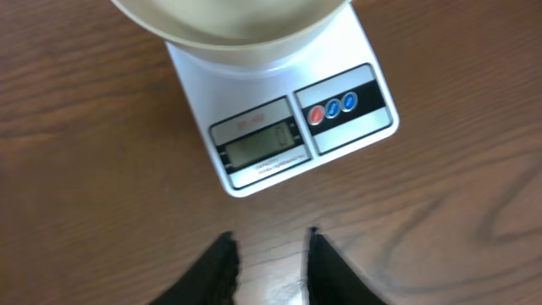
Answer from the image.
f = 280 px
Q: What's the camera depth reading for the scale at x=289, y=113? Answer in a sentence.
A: From where the picture was taken, the scale is about 21.9 centimeters away.
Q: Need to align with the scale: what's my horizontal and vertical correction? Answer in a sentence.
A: Aiming the tool tip at the scale without moving forward requires 1.3 centimeters right and 0.4 centimeters up.
